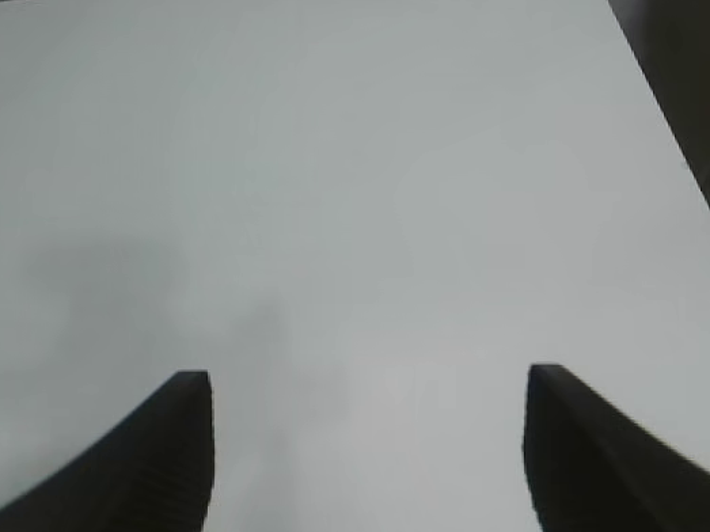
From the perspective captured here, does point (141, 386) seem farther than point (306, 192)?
No

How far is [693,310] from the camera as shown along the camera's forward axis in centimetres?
42.0

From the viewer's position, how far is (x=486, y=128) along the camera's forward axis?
0.510 m

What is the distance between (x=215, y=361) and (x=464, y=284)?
163 mm

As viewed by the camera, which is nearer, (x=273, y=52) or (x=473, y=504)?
(x=473, y=504)

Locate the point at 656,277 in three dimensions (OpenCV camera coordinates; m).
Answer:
(0.190, 0.007, 0.433)

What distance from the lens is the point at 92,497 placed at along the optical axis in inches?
3.12

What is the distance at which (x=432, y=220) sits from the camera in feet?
1.522

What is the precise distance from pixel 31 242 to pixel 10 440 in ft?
0.457

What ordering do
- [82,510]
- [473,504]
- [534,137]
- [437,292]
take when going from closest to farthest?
[82,510] < [473,504] < [437,292] < [534,137]

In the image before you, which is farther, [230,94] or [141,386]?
[230,94]

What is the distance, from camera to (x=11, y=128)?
0.526m

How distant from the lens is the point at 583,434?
9.4 centimetres

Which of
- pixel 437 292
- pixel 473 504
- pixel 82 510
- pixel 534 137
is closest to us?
pixel 82 510

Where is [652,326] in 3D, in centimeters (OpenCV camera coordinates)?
(17.9, 3.6, 41.4)

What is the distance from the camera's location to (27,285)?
0.446 meters

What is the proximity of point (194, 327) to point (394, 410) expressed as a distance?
0.134 m

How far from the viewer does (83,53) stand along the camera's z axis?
22.56 inches

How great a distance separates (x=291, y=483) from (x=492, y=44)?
15.23 inches

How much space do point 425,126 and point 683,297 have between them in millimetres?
214

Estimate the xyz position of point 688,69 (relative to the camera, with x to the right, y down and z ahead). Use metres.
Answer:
(0.462, -0.272, 0.938)

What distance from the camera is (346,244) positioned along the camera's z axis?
1.494ft

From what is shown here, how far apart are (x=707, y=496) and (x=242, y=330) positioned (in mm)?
362
